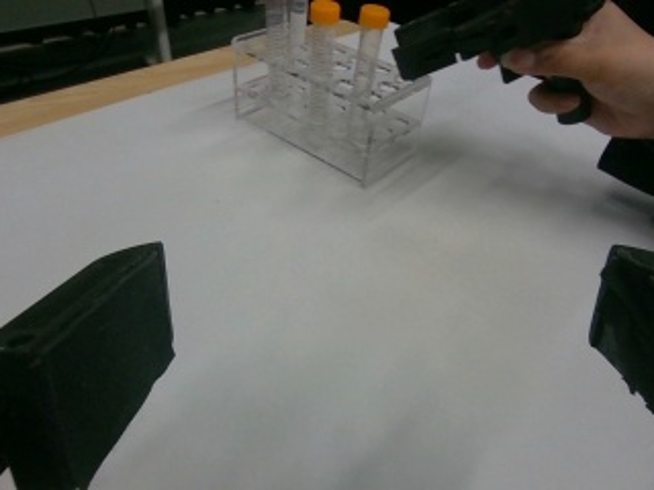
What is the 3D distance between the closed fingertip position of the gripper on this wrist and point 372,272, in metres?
0.186

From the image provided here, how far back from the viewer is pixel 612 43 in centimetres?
28.3

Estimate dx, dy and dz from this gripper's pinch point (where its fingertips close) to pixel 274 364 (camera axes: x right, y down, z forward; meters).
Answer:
(-0.041, 0.058, 0.130)

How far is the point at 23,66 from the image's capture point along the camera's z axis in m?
1.765

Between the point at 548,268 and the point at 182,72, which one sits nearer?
the point at 548,268

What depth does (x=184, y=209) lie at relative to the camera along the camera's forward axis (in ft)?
1.078

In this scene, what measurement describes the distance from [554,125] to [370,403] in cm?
39.3

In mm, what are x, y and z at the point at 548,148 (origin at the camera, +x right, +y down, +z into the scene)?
(223, -98, 439)

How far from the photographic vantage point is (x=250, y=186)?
35.3cm

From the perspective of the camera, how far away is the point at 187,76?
1.724ft

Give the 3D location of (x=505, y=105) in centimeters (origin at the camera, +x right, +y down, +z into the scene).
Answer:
(20.4, -15.9, 49.9)

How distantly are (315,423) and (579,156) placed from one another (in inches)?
14.73

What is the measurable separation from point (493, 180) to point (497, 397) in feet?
0.695

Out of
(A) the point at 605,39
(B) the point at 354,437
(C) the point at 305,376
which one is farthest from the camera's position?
(A) the point at 605,39

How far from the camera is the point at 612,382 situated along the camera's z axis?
0.819 ft

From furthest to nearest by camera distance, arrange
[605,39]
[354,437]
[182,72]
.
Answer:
1. [182,72]
2. [605,39]
3. [354,437]

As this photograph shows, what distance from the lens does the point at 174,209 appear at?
1.074 feet

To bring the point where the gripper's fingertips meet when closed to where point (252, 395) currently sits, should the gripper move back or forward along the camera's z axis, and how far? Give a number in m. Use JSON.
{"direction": "forward", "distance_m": 0.116}

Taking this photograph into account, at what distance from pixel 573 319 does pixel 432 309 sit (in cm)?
9.3

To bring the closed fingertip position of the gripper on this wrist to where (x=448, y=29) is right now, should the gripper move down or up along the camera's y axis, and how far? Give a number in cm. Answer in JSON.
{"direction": "up", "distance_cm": 14.8}

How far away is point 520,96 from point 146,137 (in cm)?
41.6

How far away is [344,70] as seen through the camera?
1.211 ft

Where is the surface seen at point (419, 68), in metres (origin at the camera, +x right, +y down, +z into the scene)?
(0.064, -0.121, 0.302)

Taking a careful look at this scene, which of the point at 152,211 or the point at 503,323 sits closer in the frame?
the point at 503,323

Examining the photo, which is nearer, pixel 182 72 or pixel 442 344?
pixel 442 344

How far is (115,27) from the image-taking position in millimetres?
2071

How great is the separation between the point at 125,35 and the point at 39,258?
2.151 m
